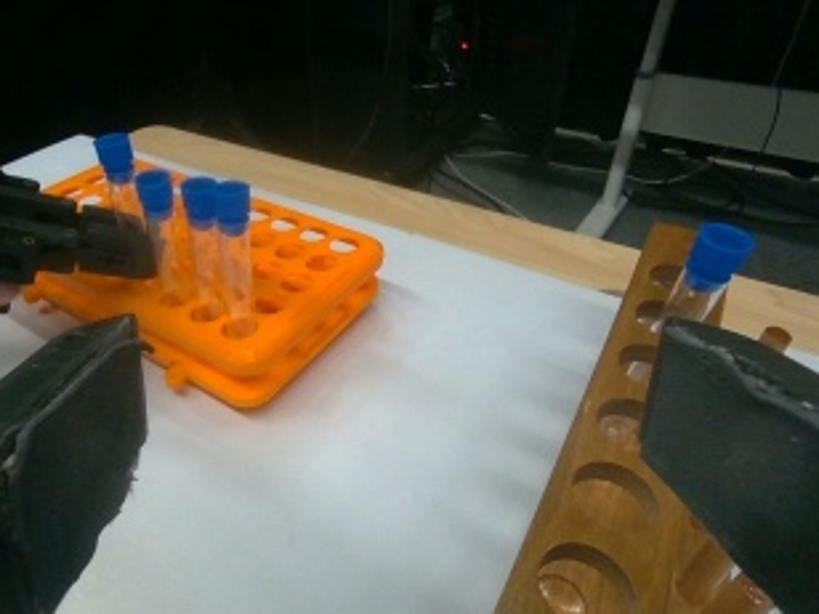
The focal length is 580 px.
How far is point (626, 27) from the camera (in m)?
1.76
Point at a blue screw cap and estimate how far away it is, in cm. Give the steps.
Position in the image: (724, 243)
Endpoints: (701, 287), (731, 227)
Size in pixels = sqrt((731 - 701)**2 + (287 - 227)**2) = 67 px
Real size ~ 2.1 cm
Distance from the camera = focal length * real size / size in pixels = 580 * 2.1 / 67 = 18.2 cm
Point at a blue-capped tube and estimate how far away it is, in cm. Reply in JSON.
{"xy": [235, 256], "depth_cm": 25.3}
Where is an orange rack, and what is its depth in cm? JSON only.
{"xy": [317, 261], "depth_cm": 32.9}
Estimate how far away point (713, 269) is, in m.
0.19
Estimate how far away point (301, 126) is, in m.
1.65
